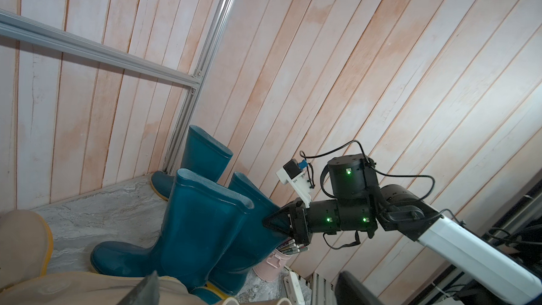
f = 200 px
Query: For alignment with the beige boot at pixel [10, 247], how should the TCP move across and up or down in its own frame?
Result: left: 366 mm and down: 160 mm
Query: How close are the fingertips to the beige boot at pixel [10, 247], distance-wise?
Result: ~432 mm
